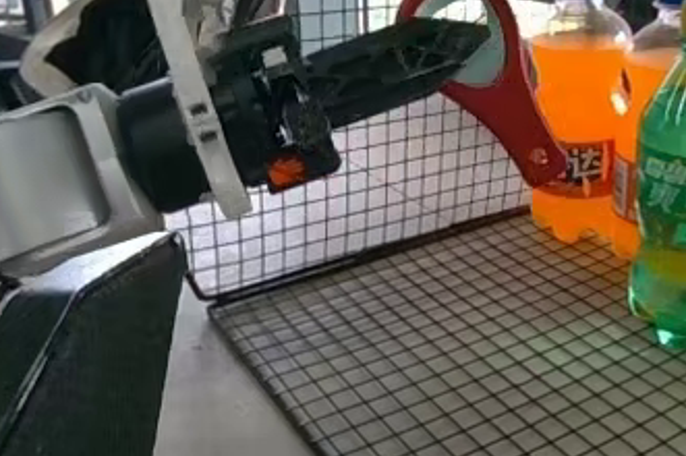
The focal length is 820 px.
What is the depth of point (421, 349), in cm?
38.5
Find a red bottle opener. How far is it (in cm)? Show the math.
Pixel: (490, 88)
Endpoints: (455, 100), (526, 55)
Size in the image = sqrt((526 - 455)^2 + (100 - 55)^2) = 84 px
Actual size: about 3.4 cm
Depth = focal length * actual size / size in the image = 820 * 3.4 / 84 = 33.2 cm
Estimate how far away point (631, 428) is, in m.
0.325
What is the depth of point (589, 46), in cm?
43.4
